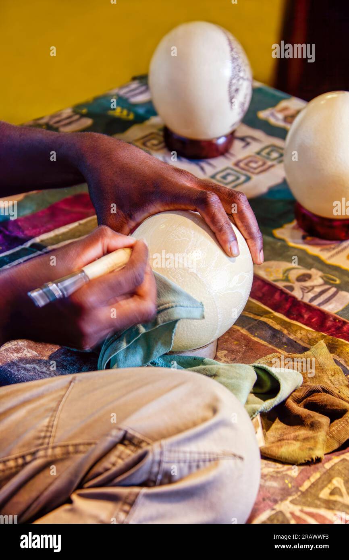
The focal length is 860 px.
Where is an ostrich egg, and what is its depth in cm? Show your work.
Location: (199, 272)
Edge pixels: (169, 212), (227, 329)
Size in pixels = sqrt((227 - 169)^2 + (329 - 212)^2) = 131 px
Real size ≈ 12.8 cm
Depth = focal length * real size / size in pixels = 860 * 12.8 / 131 = 84.0 cm
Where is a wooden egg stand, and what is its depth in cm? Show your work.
Location: (197, 146)
Edge pixels: (165, 143), (229, 148)
Size in pixels = sqrt((229 - 165)^2 + (148 - 143)^2) = 64 px
Real size ≈ 9.5 cm
Depth = focal length * real size / size in pixels = 860 * 9.5 / 64 = 127.7 cm
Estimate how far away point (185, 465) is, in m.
0.655
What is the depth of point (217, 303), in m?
0.837
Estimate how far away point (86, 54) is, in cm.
149.9
